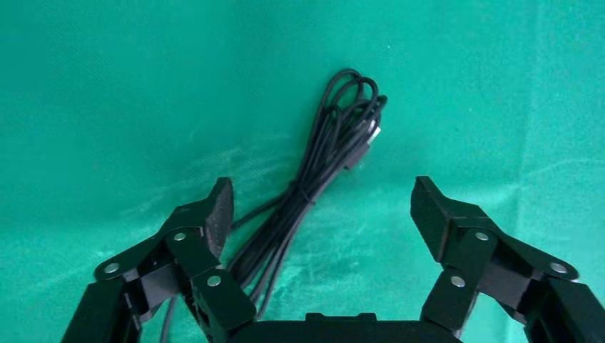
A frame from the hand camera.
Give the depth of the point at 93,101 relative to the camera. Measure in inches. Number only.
5.6
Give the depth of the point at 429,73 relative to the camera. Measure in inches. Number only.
6.9
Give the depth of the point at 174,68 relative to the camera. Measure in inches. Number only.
5.8
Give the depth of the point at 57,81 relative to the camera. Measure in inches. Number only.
5.4
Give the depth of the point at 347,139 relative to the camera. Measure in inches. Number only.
6.7
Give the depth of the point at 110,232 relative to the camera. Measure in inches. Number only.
6.1
